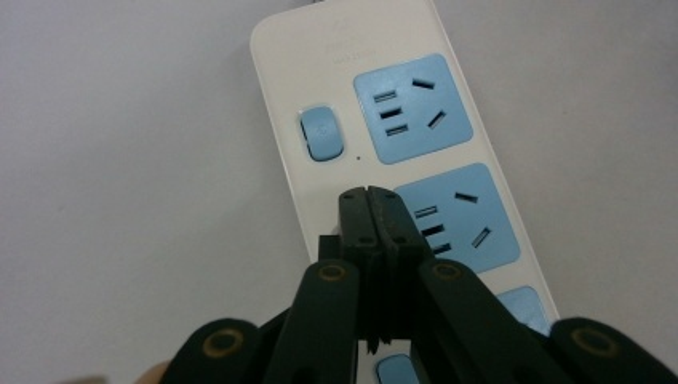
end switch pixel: (320, 135)
